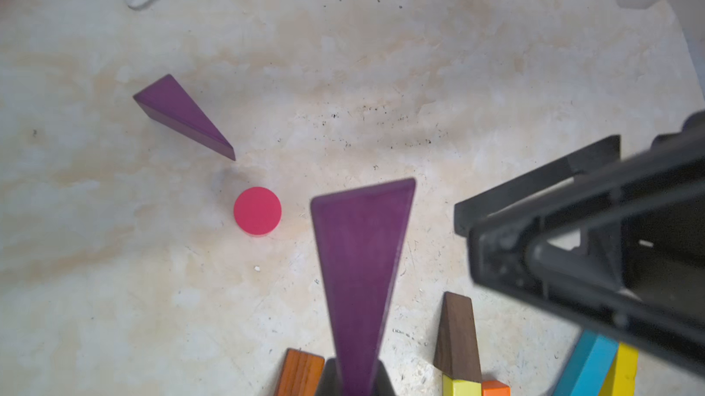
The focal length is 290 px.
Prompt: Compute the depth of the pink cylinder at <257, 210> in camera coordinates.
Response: It's 187 mm away.

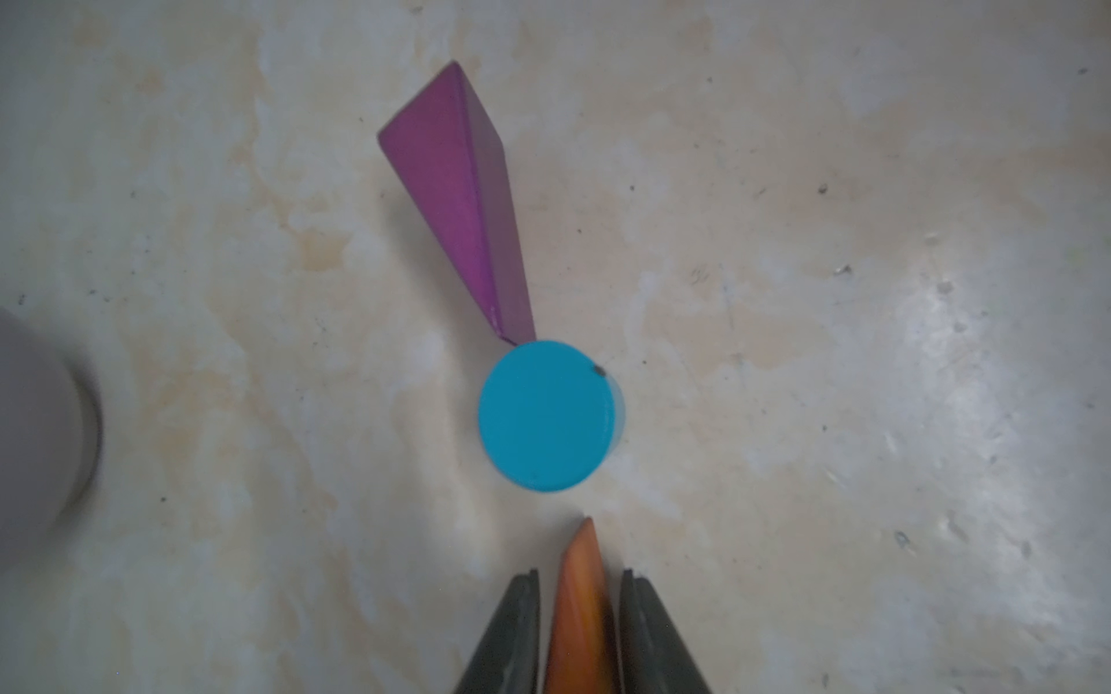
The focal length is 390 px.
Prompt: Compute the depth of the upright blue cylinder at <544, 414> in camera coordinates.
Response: It's 78 mm away.

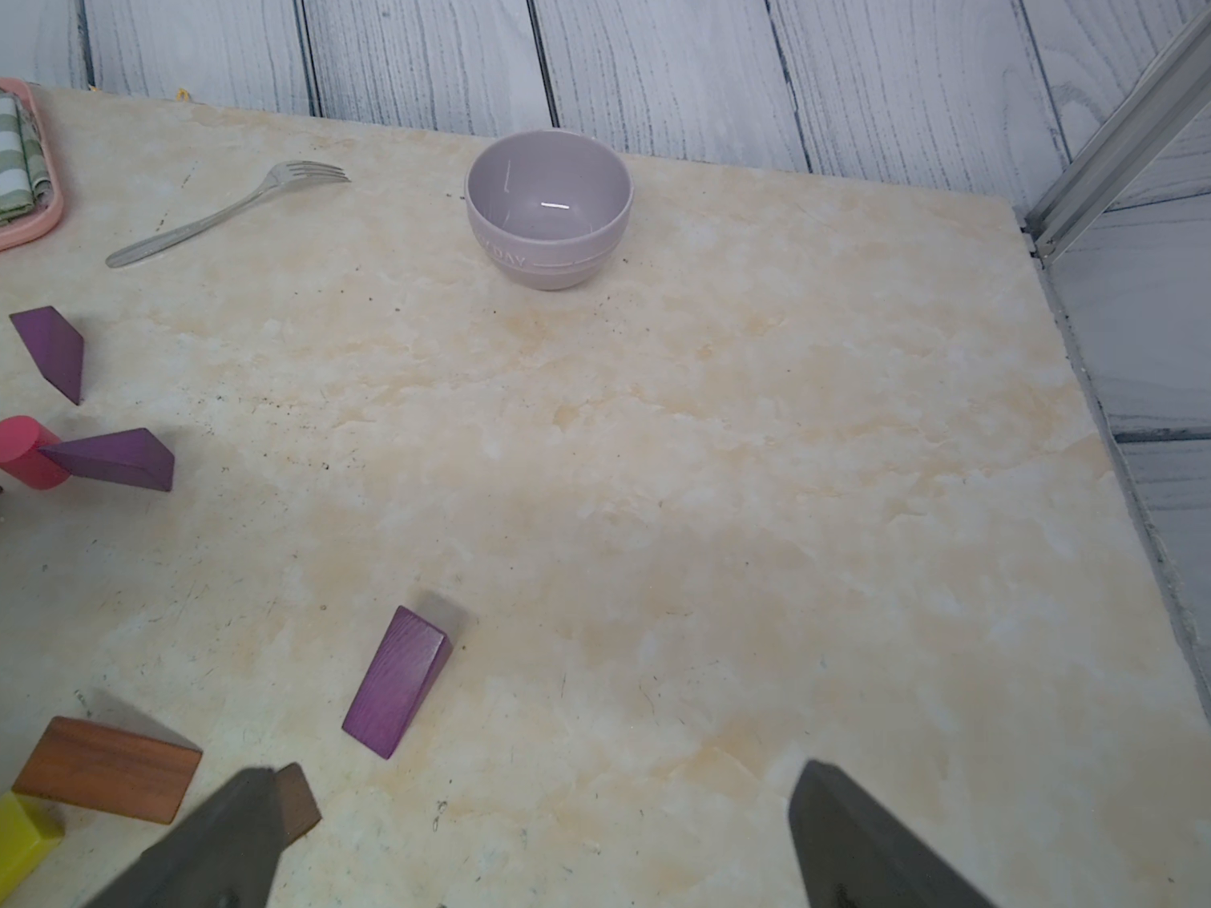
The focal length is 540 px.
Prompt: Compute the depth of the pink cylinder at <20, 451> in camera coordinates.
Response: It's 298 mm away.

